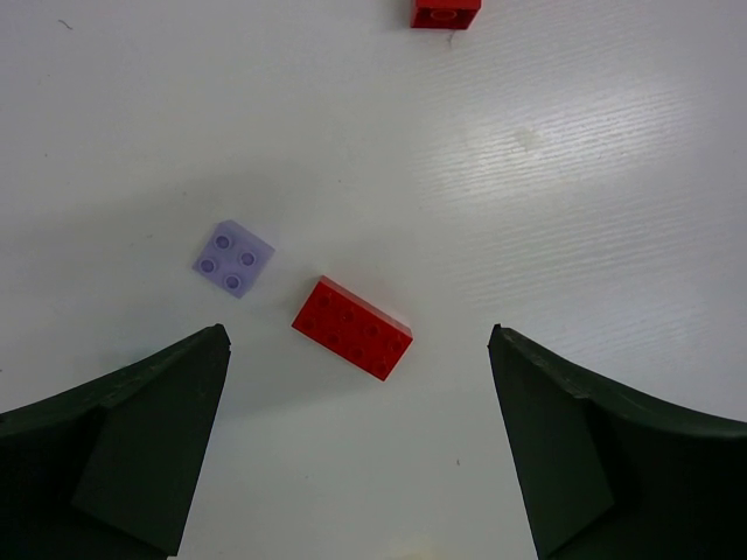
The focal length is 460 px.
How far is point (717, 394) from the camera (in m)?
0.292
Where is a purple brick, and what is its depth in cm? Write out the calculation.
Location: (234, 258)
Edge pixels: (207, 241), (258, 275)
Size in pixels = sqrt((258 - 207)^2 + (275 - 241)^2) = 61 px
Actual size: about 3.3 cm
Depth = focal length * actual size / size in pixels = 460 * 3.3 / 61 = 24.9 cm
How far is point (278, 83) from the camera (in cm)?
25.1
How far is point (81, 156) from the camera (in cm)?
25.8
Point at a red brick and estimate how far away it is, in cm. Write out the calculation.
Location: (351, 328)
Edge pixels: (306, 300), (401, 358)
Size in pixels = sqrt((401 - 306)^2 + (358 - 300)^2) = 111 px
Actual size: about 6.4 cm
Depth = focal length * actual size / size in pixels = 460 * 6.4 / 111 = 26.5 cm
